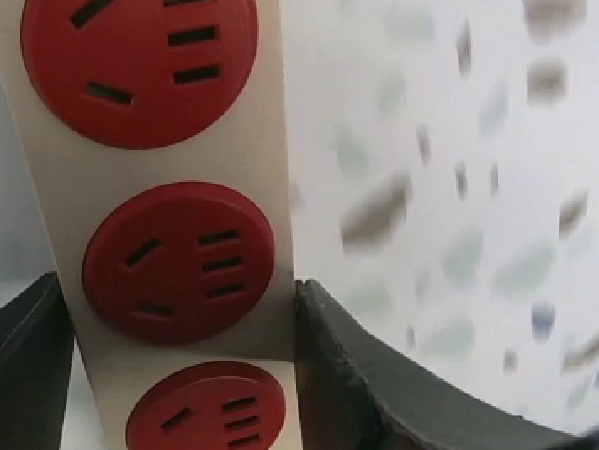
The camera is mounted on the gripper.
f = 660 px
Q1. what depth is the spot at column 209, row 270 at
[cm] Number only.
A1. 12.3

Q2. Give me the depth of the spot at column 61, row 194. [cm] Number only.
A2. 10.9

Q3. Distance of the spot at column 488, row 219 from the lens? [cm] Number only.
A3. 20.3

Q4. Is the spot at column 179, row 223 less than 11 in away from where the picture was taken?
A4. Yes

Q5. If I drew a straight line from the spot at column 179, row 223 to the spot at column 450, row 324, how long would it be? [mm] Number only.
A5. 129

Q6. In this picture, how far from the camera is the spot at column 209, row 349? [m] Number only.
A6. 0.136

